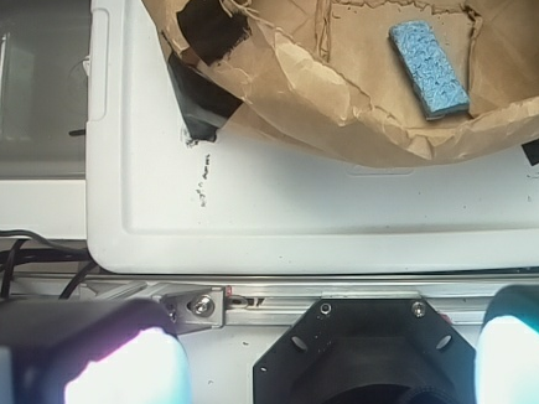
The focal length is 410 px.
Measured across, the blue sponge comes to 2.7 cm.
A ruler laid along the blue sponge would read about 6.9 cm.
The estimated depth of the blue sponge from the camera is 26.8 cm.
